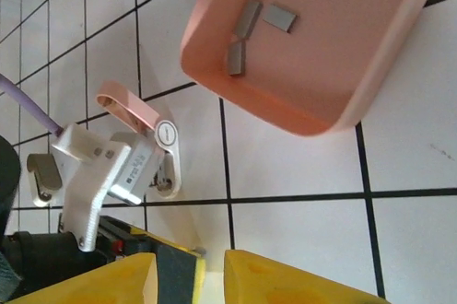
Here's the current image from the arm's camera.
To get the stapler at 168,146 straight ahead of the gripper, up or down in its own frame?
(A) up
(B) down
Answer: B
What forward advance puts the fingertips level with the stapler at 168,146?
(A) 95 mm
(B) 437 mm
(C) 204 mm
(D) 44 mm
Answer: C
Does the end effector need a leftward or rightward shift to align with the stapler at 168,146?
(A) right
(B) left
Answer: B
